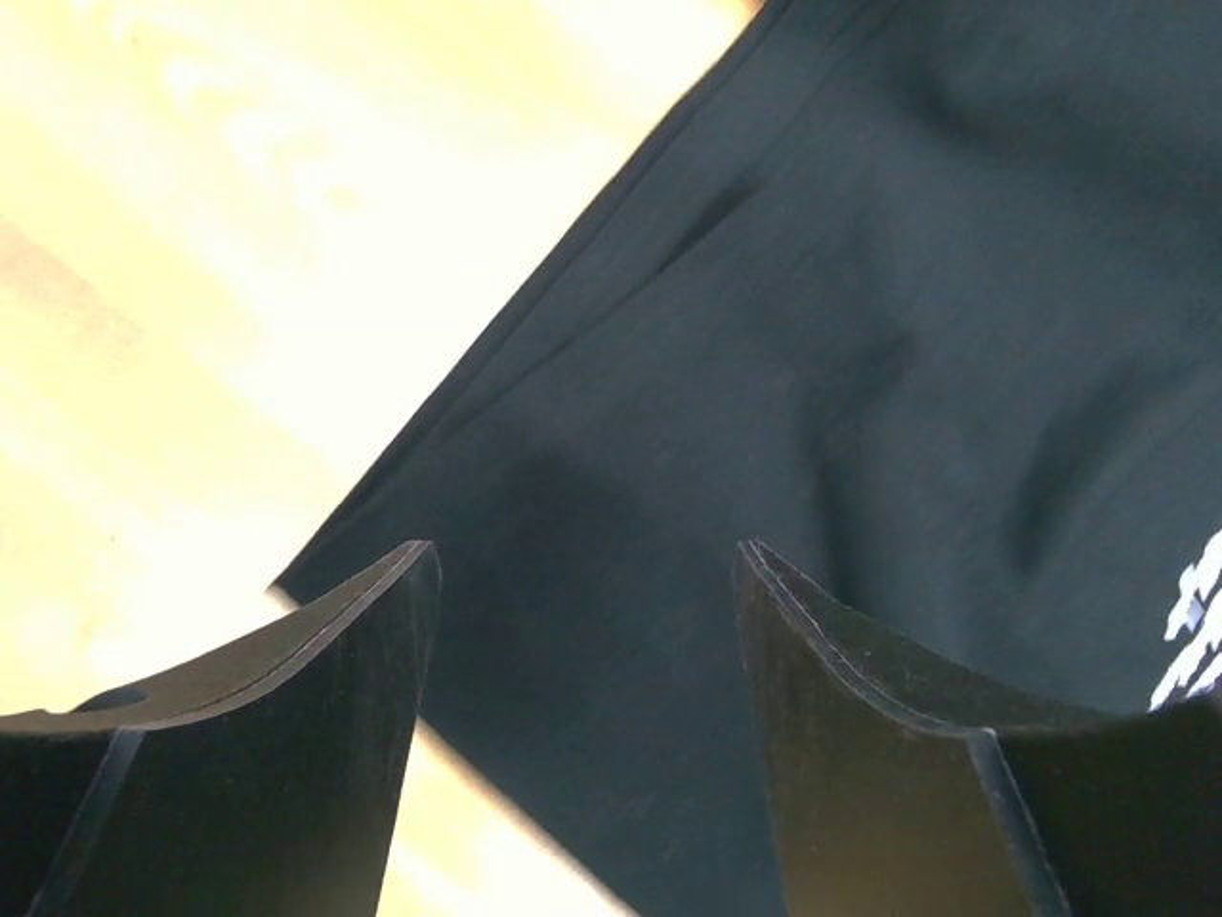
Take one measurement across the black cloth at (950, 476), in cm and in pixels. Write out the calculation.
Real span ≈ 21.7 cm
Edges: (610, 186), (1168, 662)
Span in the image = √((1168 - 610)² + (662 - 186)²) = 733 px
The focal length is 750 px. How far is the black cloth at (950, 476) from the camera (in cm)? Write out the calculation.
Distance = focal length · real span / span in the image = 750 · 21.7 / 733 = 22.2 cm
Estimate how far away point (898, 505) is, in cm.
21.6
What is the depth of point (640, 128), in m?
0.213
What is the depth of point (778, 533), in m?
0.212
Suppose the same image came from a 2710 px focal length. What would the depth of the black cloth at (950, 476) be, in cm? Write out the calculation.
Distance = focal length · real span / span in the image = 2710 · 21.7 / 733 = 80.2 cm
